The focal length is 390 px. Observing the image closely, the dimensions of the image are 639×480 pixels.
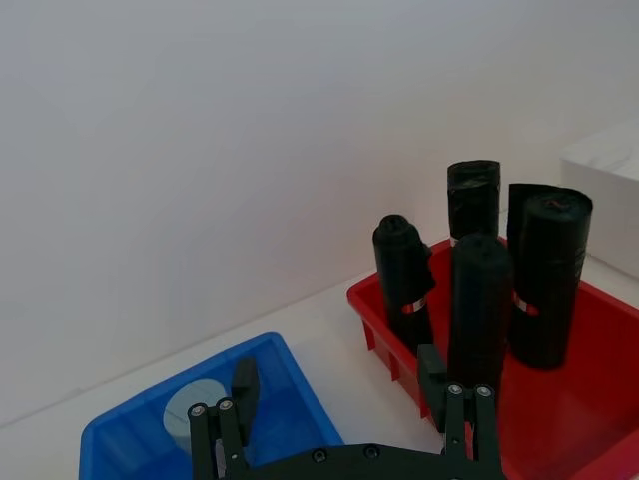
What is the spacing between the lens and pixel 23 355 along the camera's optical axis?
393 mm

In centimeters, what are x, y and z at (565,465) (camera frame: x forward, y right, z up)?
(28.1, 17.6, -16.7)

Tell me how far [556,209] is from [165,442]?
37.7 cm

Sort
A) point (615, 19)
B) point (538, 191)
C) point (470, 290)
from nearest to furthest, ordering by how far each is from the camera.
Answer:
1. point (470, 290)
2. point (538, 191)
3. point (615, 19)

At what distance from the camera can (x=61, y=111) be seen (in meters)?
0.33

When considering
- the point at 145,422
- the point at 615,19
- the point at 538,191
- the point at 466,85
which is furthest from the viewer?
the point at 615,19

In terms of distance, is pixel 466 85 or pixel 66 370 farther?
pixel 466 85

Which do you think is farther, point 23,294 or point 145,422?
point 23,294

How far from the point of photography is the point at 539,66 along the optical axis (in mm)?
504

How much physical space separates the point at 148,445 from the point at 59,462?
0.11m

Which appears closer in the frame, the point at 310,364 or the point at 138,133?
the point at 138,133

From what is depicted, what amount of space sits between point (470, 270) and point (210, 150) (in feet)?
0.90

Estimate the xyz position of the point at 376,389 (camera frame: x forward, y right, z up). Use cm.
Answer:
(37.5, 5.3, -14.8)

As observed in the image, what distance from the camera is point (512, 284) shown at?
0.25 m

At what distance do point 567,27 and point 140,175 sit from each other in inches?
21.33

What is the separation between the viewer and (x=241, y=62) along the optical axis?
0.38m

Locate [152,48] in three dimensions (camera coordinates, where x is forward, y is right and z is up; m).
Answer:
(0.344, -0.149, 0.163)

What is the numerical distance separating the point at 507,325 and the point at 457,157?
0.30m

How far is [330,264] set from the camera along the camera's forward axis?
0.50 m

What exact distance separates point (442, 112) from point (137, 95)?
1.111 feet

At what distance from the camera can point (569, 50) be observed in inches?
20.10

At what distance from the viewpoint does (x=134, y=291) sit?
414 millimetres

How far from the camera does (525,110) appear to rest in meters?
0.52
